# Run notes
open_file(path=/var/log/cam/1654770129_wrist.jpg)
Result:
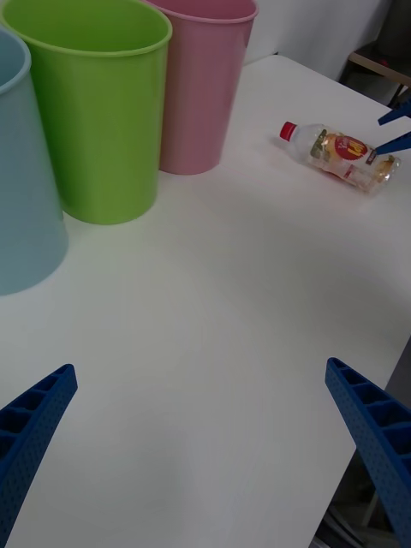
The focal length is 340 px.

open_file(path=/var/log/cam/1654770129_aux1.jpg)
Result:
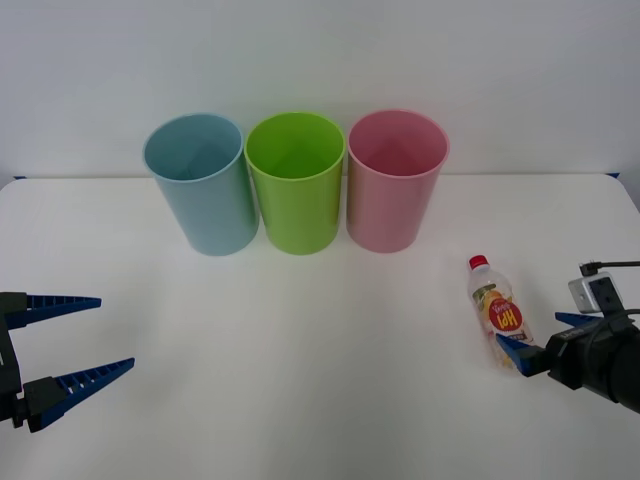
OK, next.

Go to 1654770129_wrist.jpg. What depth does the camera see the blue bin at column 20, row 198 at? About 28.0 cm.
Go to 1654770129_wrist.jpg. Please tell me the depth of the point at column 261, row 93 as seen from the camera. Depth: 73.7 cm.
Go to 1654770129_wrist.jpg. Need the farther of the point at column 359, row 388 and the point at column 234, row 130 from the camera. Looks like the point at column 234, row 130.
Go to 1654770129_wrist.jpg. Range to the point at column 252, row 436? I'd estimate 33.2 cm.
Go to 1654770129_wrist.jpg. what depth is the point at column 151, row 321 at 37.1 cm.
